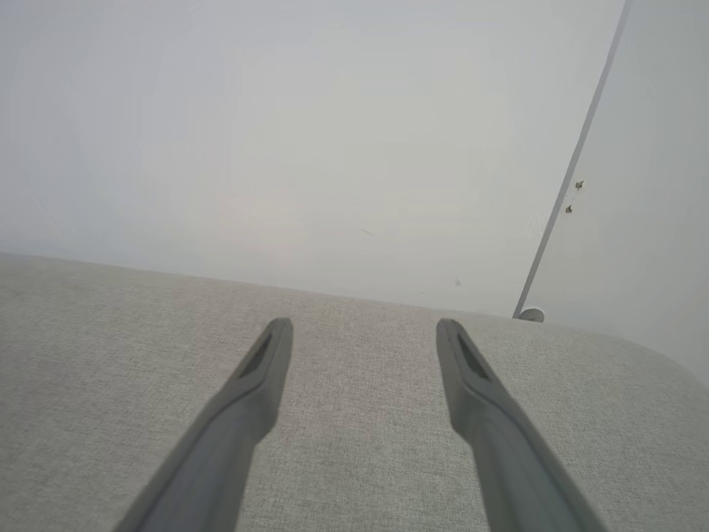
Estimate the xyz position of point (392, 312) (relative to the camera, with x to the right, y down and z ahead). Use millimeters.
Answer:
(38, 47, 367)

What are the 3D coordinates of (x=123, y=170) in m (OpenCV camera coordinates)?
(-0.321, -0.133, 0.507)

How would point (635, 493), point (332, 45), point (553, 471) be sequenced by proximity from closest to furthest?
point (553, 471), point (635, 493), point (332, 45)

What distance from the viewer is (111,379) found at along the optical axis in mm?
242

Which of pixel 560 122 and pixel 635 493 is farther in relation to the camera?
pixel 560 122

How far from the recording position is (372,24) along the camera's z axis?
1.326ft

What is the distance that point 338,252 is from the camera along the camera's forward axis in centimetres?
54.2

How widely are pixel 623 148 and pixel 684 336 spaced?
38.4cm

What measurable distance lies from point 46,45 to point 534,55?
58.2 centimetres

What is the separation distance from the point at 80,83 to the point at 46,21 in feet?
0.239

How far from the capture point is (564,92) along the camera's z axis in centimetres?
41.8

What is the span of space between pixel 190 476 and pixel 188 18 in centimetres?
50.3

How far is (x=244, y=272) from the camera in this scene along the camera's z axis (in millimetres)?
568

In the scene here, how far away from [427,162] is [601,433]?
1.127 feet

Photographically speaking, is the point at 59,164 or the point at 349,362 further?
the point at 59,164

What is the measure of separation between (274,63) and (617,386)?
48.7cm

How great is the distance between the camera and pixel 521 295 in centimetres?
55.6

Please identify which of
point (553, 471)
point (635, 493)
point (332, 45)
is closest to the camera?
point (553, 471)

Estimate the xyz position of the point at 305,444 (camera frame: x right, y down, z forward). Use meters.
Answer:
(-0.029, 0.105, 0.215)

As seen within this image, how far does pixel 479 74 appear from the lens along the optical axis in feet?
1.373

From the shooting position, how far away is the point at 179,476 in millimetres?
61

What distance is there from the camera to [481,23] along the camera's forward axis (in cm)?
39.4
